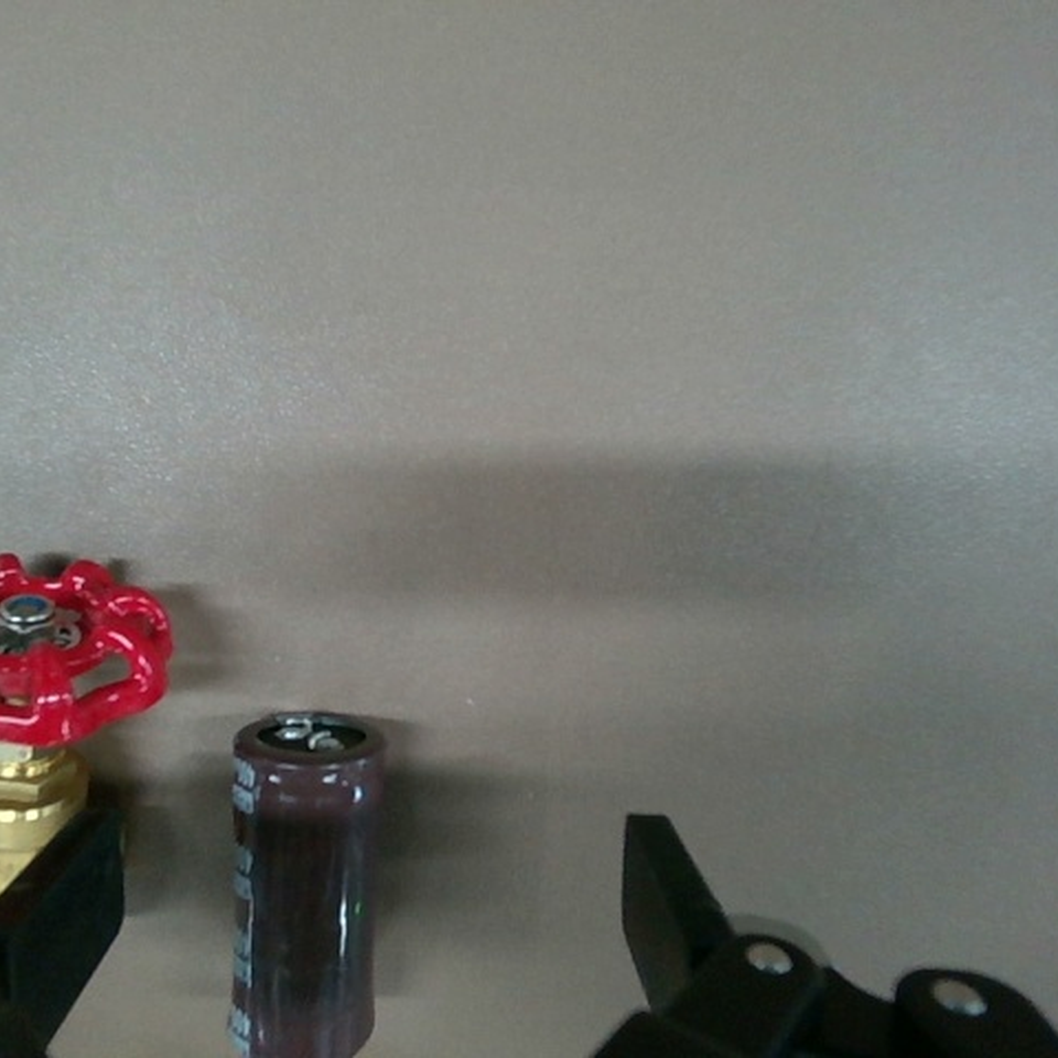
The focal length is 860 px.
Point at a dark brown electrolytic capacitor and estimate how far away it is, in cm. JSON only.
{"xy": [305, 882], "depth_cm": 15.5}
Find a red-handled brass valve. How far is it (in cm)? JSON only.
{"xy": [9, 655], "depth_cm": 14.0}
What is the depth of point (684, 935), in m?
0.115
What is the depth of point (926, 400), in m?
0.177
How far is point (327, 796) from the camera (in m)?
0.155
